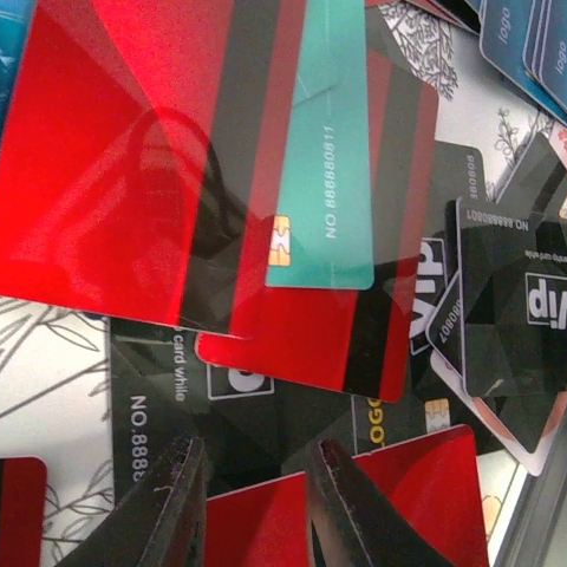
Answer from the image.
Suppose the teal card located at <320, 242> slid a tiny bit left within the picture. Would its on-screen distance from the red credit card located at <136, 182> grow? Answer: no
Suppose a calibration error shifted a marker from the red credit card located at <136, 182> to the teal card located at <320, 242>. In which direction is the shift, right or left? Answer: right
